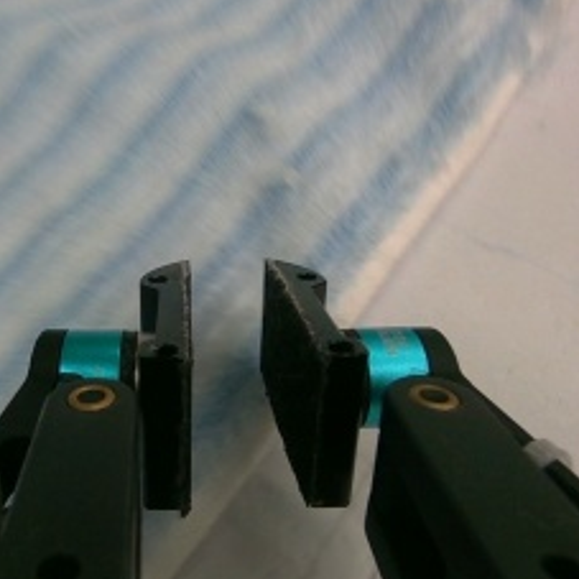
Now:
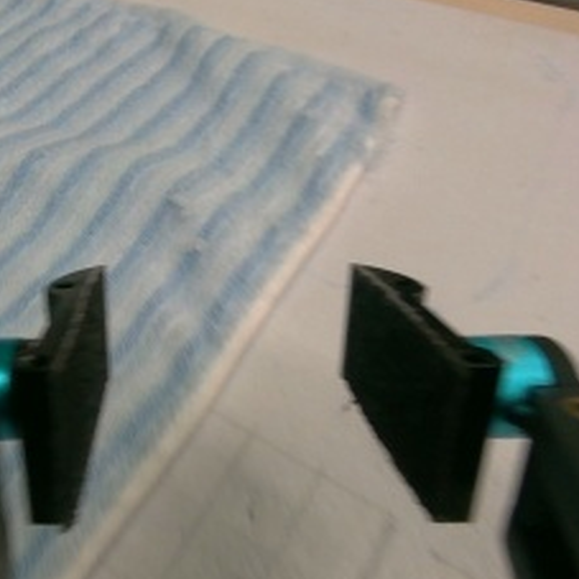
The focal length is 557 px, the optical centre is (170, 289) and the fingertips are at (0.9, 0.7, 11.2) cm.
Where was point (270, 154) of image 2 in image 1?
[388, 52]
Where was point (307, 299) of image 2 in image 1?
[442, 260]
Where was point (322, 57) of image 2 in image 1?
out of view
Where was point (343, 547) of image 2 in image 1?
out of view
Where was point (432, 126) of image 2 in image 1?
out of view
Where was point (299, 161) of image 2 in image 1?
[432, 65]
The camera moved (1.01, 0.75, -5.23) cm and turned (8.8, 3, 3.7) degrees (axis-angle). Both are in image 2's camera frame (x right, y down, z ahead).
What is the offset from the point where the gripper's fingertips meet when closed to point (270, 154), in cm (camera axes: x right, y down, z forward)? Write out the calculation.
Same point in image 1: (388, 52)
Lens distortion: small
Corrected for the turn = (388, 52) rotated by (-8.8, -3, -3.7) degrees = (333, 139)
Disparity in x = 333 − 270 = 63 px
Pixels from centre = 333 − 170 = 163 px
Depth = (focal length × move right − pixels from centre × move ahead) / disparity = (557 × 1.01 − 163 × (-5.23)) / 63 = (562.57 − (-852.49)) / 63 = 1415.06 / 63 = 22.5 cm
Right of the camera = (x − centre x) × depth / focal length = (270 − 170) × 22.5 / 557 = 4.0 cm
Down from the camera = (y − centre y) × depth / focal length = (154 − 289) × 22.5 / 557 = -5.5 cm
Offset = (right, down, depth) − fingertips = (4.0, -5.5, 22.5) − (0.9, 0.7, 11.2) = (3.1, -6.2, 11.3) cm
Between the fingers? no
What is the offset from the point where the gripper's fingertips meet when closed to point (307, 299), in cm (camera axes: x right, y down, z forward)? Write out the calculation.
Same point in image 1: (442, 260)
Lens distortion: small
Corrected for the turn = (442, 260) rotated by (-8.8, -3, -3.7) degrees = (407, 329)
Disparity in x = 407 − 307 = 100 px
Pixels from centre = 407 − 170 = 237 px
Depth = (focal length × move right − pixels from centre × move ahead) / disparity = (557 × 1.01 − 237 × (-5.23)) / 100 = (562.57 − (-1239.51)) / 100 = 1802.08 / 100 = 18.0 cm
Right of the camera = (x − centre x) × depth / focal length = (307 − 170) × 18.0 / 557 = 4.4 cm
Down from the camera = (y − centre y) × depth / focal length = (299 − 289) × 18.0 / 557 = 0.3 cm
Offset = (right, down, depth) − fingertips = (4.4, 0.3, 18.0) − (0.9, 0.7, 11.2) = (3.5, -0.4, 6.8) cm
Between the fingers? no
